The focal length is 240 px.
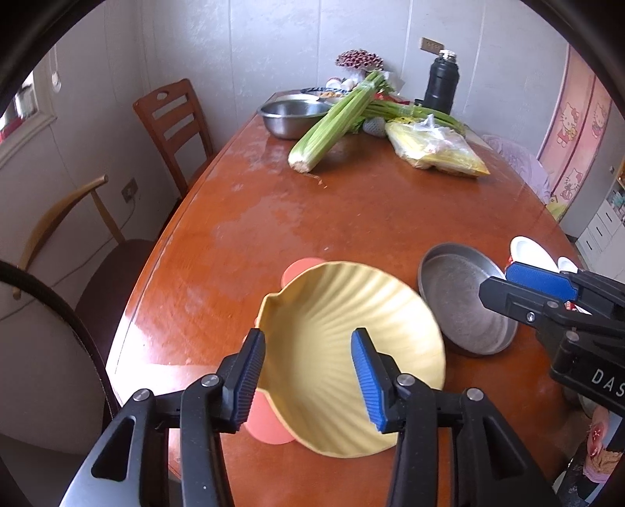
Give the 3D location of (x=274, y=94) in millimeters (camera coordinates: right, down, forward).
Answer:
(-143, -723, 766)

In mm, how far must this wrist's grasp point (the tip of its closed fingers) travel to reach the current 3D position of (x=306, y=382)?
51

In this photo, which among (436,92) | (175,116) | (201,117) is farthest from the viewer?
(201,117)

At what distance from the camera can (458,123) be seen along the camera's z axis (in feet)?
1.66

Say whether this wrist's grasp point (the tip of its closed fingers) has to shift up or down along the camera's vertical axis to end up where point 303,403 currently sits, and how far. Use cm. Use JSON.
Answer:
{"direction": "down", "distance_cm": 5.3}

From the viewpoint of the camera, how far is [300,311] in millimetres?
188

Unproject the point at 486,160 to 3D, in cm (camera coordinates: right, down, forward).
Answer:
(51.2, -32.8, 50.1)

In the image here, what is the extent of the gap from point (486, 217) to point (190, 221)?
0.47 metres

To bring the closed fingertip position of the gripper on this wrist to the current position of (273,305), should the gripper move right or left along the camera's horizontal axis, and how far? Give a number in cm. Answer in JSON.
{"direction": "left", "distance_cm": 2.7}

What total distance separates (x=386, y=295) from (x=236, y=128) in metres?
1.21

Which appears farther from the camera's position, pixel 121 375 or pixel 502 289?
pixel 121 375

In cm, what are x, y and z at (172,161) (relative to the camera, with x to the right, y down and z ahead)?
(-55.3, -44.4, 77.0)

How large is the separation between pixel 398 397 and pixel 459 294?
20.8 cm

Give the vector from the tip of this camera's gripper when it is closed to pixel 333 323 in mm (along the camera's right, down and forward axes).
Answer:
(18, 6, 58)

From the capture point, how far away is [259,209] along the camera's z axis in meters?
0.30

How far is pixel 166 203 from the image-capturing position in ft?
3.72

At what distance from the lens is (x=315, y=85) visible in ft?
2.79

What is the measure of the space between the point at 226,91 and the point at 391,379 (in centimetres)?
126.5

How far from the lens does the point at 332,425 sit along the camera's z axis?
0.437ft

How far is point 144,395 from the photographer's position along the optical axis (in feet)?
0.20

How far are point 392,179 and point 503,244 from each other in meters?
0.21

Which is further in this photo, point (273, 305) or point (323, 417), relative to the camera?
point (273, 305)

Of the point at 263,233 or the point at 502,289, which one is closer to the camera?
the point at 502,289

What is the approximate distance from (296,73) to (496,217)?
1008 millimetres

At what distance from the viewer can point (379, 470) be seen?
131 millimetres

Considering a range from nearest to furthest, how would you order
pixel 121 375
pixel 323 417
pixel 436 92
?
pixel 323 417 < pixel 121 375 < pixel 436 92

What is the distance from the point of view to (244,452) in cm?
14.0
